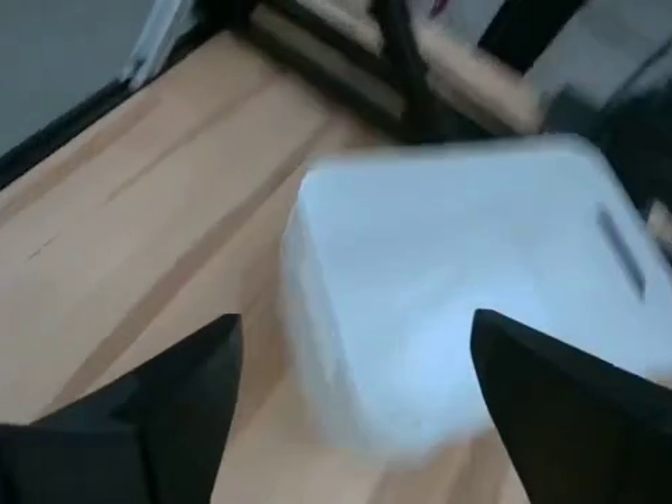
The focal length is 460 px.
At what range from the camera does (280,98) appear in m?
0.42

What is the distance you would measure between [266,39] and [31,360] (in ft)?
1.13

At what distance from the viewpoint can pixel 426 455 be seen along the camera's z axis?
1.033ft

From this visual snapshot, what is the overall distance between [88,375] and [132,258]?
8.5cm

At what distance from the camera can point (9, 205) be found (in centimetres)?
30.9

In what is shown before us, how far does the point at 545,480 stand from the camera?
0.261ft

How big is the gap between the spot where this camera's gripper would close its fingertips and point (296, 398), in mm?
217

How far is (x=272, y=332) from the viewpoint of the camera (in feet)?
1.06

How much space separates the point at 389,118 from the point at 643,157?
0.666 feet

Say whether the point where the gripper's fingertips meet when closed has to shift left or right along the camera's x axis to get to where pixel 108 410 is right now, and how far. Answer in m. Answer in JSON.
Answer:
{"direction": "left", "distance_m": 0.036}

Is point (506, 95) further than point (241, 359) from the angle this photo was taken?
Yes

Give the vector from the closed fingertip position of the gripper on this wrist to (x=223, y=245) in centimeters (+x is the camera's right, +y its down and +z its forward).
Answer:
(-9.1, -2.4, 23.3)

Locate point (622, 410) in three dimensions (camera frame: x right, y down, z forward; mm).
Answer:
(38, 21, 63)

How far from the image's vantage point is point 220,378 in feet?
0.29

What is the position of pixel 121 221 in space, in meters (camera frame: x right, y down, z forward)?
(-0.159, -0.022, 0.328)

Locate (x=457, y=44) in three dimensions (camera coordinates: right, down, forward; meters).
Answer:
(0.139, -0.240, 0.531)

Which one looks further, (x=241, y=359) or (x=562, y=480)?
(x=241, y=359)

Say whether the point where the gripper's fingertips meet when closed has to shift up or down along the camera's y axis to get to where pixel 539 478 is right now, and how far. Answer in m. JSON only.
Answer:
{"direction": "down", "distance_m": 0.021}

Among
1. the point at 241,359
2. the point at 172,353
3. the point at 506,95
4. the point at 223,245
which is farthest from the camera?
the point at 506,95

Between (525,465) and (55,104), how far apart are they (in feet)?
1.34

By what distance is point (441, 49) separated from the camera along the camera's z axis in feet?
1.69

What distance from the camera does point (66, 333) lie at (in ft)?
0.93

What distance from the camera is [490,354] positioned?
0.10 meters

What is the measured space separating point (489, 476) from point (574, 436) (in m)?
0.29

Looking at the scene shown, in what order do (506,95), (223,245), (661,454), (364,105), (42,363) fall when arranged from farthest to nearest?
1. (506,95)
2. (364,105)
3. (223,245)
4. (42,363)
5. (661,454)

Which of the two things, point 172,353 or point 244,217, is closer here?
point 172,353

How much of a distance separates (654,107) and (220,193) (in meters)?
0.31
